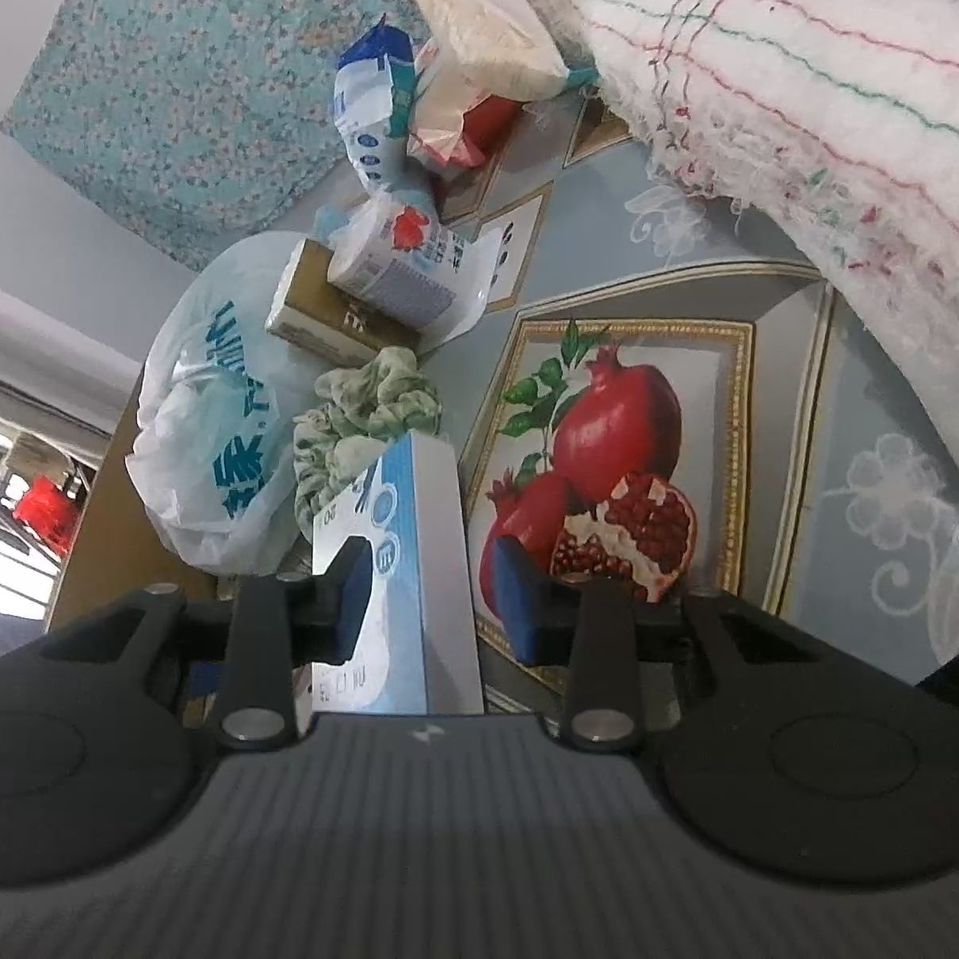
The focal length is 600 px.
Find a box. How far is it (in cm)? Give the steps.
Location: (311, 313)
Edge pixels: (280, 280), (415, 348)
Apparent size = √((415 - 280)² + (348 - 280)²) = 151 px
True size ≈ 7.6 cm
Distance = focal length · true size / apparent size = 600 · 7.6 / 151 = 30.2 cm
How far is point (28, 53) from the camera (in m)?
1.42
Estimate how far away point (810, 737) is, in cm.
4.7
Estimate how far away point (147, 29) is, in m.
1.47
